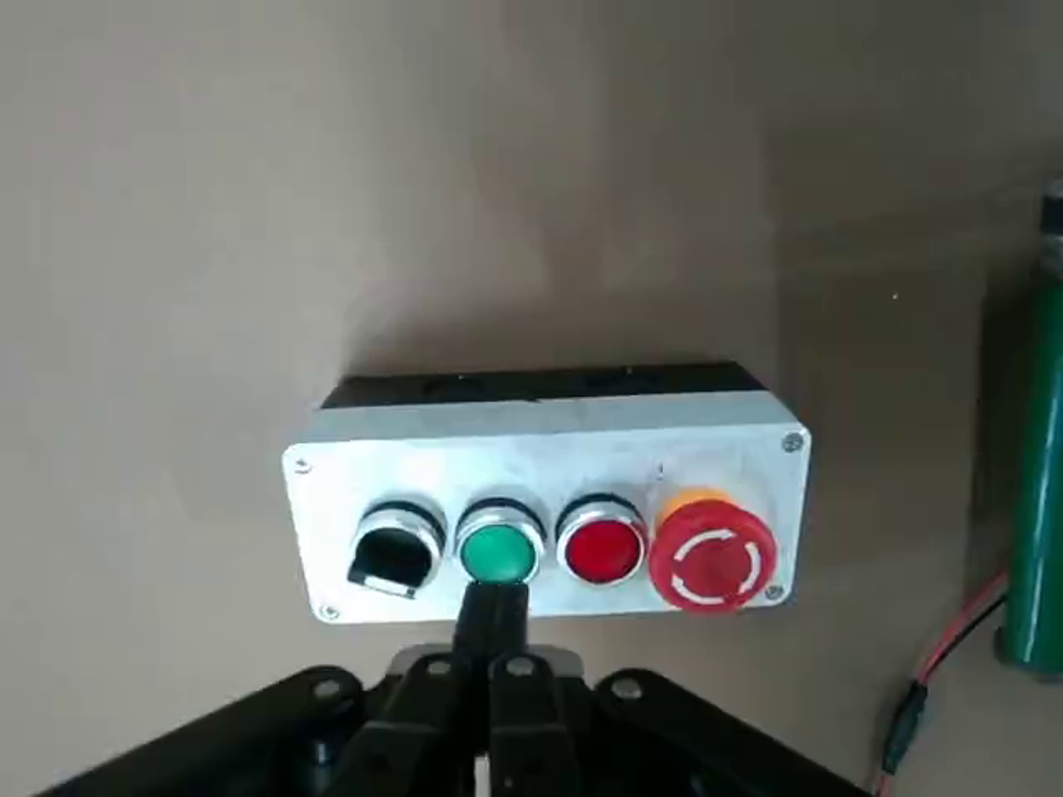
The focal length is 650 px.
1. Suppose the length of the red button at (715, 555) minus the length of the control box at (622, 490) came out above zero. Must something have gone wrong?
yes
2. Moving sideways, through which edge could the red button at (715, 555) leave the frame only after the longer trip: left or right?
left
